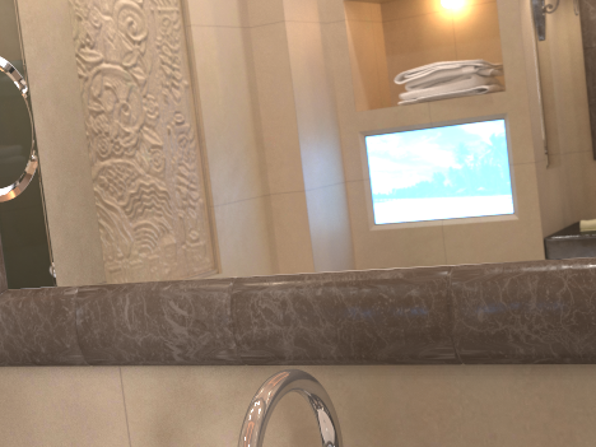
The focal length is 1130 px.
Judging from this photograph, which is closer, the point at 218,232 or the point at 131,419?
the point at 218,232

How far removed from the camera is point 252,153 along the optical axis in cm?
123

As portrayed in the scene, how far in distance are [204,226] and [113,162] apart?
14 cm

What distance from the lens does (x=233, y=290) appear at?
4.08 feet

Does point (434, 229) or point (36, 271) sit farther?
point (36, 271)

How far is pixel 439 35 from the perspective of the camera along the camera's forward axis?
1.12m

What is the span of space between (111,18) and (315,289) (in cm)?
39

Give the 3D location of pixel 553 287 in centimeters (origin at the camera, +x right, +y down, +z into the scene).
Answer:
(23, 6, 108)

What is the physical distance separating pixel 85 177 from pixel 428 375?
46 centimetres

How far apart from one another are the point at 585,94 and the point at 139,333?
21.9 inches

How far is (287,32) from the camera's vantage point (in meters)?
1.19

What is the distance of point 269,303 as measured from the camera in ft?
4.00

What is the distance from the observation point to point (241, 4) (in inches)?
47.7

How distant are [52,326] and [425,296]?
482 millimetres

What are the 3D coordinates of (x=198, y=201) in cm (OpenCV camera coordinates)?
(-11, -2, 127)

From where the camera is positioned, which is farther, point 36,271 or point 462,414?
point 36,271

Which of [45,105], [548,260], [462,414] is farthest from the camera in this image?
[45,105]

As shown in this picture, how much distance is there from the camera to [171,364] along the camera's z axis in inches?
51.4

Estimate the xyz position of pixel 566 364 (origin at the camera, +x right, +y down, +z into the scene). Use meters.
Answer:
(0.26, 0.14, 1.12)

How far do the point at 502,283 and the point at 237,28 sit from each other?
0.39m

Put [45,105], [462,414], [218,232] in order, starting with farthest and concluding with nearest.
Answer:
[45,105], [218,232], [462,414]

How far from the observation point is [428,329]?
114 centimetres

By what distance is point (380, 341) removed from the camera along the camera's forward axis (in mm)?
1166
